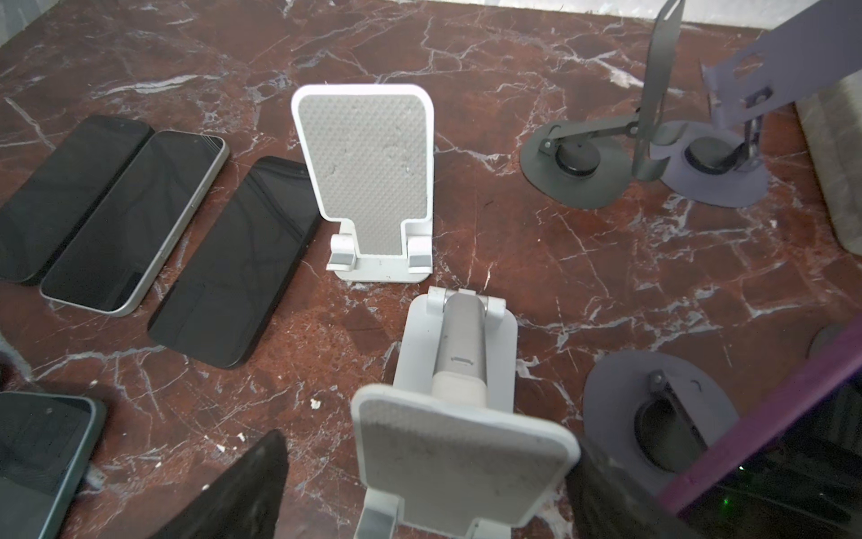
If this picture were projected onto a screen, which side would the lilac stand at (713, 182) be on for the audience in front: right or left?
Right
If this picture were projected onto a screen, which side would the grey disc-based stand at (574, 173) be on for the audience in front: left or right?
Right
